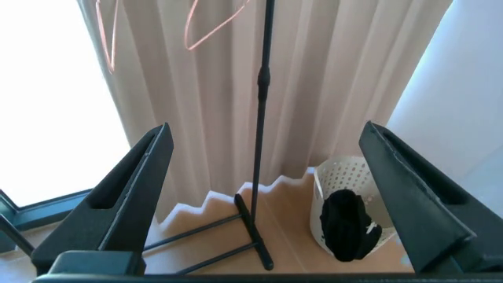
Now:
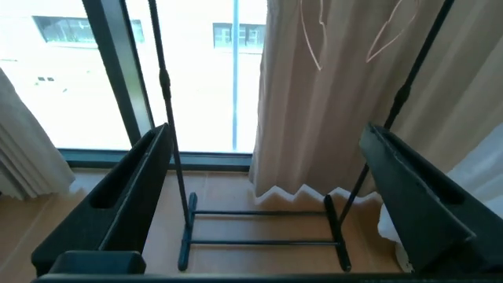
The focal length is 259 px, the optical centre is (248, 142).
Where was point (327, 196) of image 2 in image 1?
[236, 196]
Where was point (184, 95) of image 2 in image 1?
[23, 132]
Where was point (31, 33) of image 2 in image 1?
out of view
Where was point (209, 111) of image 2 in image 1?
[68, 142]
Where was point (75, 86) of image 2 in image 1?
out of view
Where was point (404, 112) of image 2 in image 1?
[278, 91]
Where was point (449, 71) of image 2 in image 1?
[304, 41]
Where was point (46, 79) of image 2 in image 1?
out of view
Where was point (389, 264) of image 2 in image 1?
[308, 245]
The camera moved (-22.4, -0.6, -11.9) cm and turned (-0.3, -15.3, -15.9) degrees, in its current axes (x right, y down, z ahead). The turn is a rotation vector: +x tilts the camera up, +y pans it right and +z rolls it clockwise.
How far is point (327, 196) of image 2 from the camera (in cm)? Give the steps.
Match in image 1: (236, 196)
Lens distortion: small
Corrected for the turn = (236, 196) rotated by (0.3, 15.3, 15.9) degrees = (291, 200)
Shift in x = 291 - 327 = -36 px
Pixels from centre = 291 - 248 = 43 px
Depth = (focal length · move right - pixels from centre · move ahead) / shift = (259 · (-22.4) - 43 · (-11.9)) / (-36) = (-5801.6 - (-511.7)) / (-36) = -5289.9 / (-36) = 146.9 cm
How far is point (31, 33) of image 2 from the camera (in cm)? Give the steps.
Match in image 1: out of view, so can't triangulate
Estimated depth ≈ 109.0 cm
